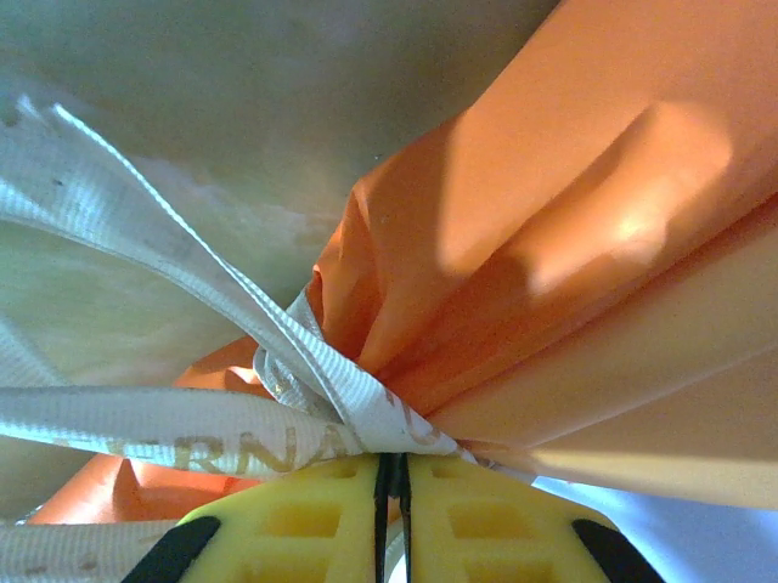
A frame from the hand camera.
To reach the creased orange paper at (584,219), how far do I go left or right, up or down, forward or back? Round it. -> Right 1 inch; up 2 inches; forward 0 inches
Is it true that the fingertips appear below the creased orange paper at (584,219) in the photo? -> Yes
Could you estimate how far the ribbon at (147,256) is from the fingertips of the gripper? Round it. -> Approximately 2 inches
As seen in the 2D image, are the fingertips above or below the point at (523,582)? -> Above
